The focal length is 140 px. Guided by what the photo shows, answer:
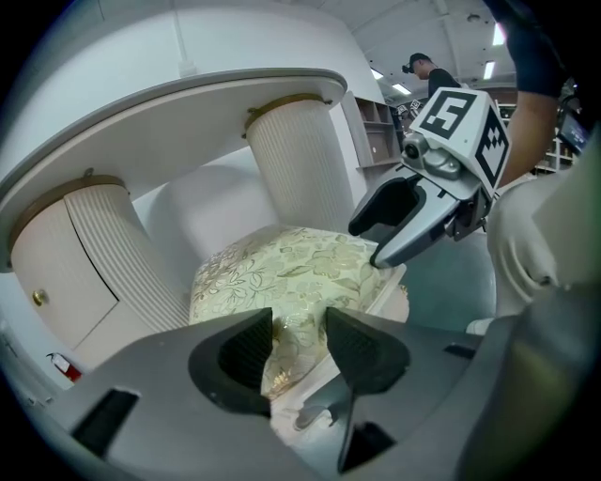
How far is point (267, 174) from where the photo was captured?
405 millimetres

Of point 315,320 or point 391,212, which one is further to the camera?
point 391,212

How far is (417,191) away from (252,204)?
27.72 inches

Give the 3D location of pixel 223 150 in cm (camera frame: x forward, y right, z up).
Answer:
(49.1, -32.0, 36.7)

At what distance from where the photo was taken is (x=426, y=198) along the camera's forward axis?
10.6cm

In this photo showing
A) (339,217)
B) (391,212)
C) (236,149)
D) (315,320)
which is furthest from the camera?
(236,149)

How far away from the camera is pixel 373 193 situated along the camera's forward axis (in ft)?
0.57

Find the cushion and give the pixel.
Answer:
(282,269)

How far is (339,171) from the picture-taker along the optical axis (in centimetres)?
39.4

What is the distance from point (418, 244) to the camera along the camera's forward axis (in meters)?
0.11

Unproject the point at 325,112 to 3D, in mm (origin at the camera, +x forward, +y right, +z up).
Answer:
(325, 73, 366)

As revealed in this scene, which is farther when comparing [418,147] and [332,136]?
[332,136]

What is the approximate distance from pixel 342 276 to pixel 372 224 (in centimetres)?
10.3

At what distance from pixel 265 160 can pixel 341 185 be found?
0.24 m

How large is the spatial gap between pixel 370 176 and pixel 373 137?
0.41 metres

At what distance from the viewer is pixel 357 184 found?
3.566 feet

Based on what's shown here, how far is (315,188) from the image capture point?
0.38m

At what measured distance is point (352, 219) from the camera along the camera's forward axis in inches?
7.12
